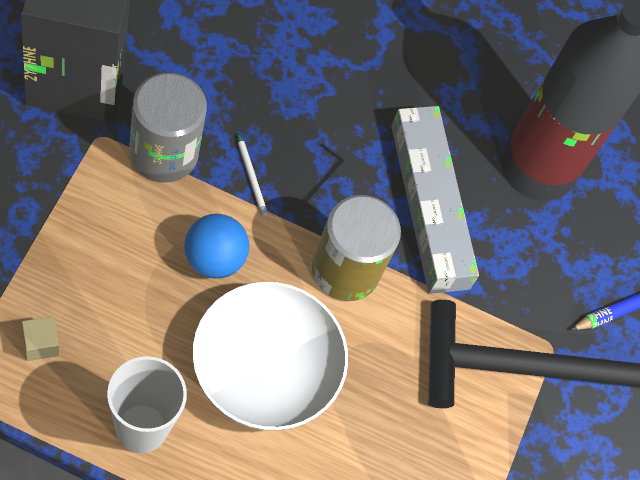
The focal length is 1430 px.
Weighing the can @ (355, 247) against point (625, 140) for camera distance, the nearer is the can @ (355, 247).
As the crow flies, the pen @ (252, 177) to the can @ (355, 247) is 0.18 m.
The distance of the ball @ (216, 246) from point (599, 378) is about 0.42 m.
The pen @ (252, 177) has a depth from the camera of 1.53 m.
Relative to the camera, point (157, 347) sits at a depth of 1.45 m.
